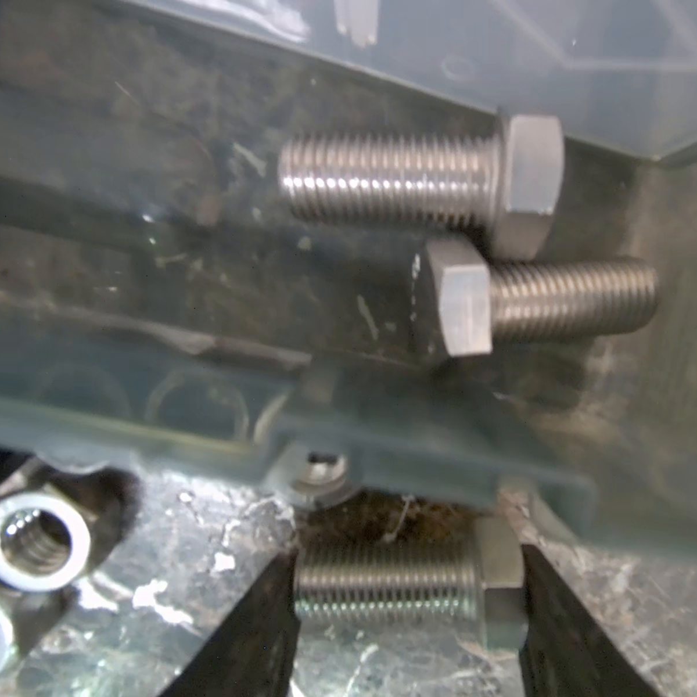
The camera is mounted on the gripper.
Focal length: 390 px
Horizontal move in the image needed to bring the translucent grey plastic organizer box at column 100, row 306 to the screw at column 460, row 182: right.
Vertical direction of the screw at column 460, row 182 from the translucent grey plastic organizer box at column 100, row 306 in the frame: up
